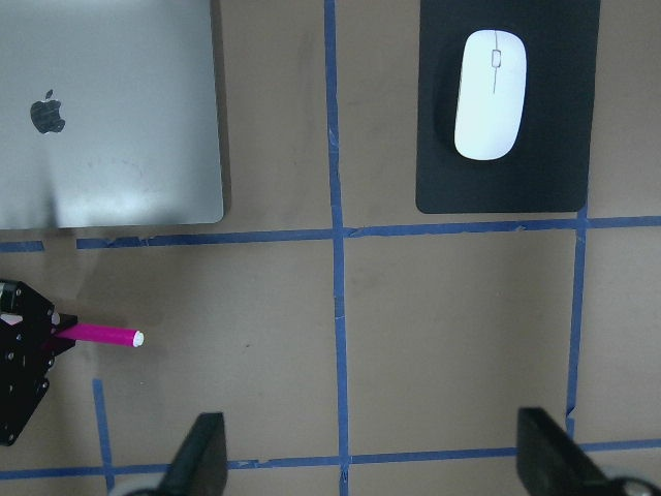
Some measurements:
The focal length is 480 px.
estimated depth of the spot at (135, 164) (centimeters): 44.1
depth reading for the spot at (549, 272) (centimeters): 47.6
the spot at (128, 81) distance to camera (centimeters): 42.8
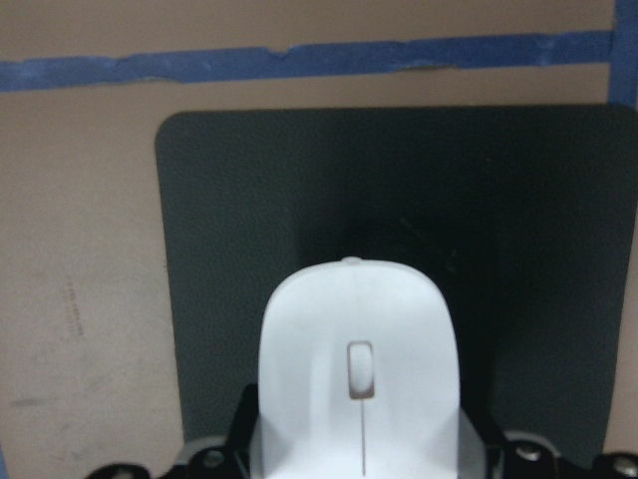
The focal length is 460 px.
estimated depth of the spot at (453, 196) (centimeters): 15.8
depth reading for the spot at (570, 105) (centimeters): 15.1
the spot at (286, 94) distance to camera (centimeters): 15.2
